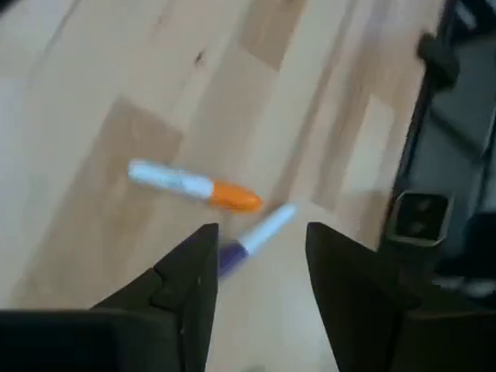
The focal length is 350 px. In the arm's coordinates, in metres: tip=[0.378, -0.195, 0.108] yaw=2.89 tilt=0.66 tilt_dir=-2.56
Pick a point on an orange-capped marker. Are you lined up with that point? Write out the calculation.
Orange-capped marker: at (227, 196)
Spot straight below the gripper: (162, 232)
Error right in the image ≈ 0.038 m
Error up in the image ≈ 0.023 m
Image right, in the arm's axes = (cos(yaw), sin(yaw)) = (cos(2.89), sin(2.89)) = (-0.969, 0.249)
Image up, in the arm's axes = (-sin(yaw), cos(yaw)) = (-0.249, -0.969)
Move = error right × image right + error up × image up = 0.038 × (-0.969, 0.249) + 0.023 × (-0.249, -0.969) = (-0.043, -0.013) m
Goal = tip + move = (0.378, -0.195) + (-0.043, -0.013) = (0.335, -0.208) m
Length of the move = √((-0.043)² + (-0.013)²) = 0.045 m
Lined up (within 0.02 m)? 0.045 ≥ 0.02, so no
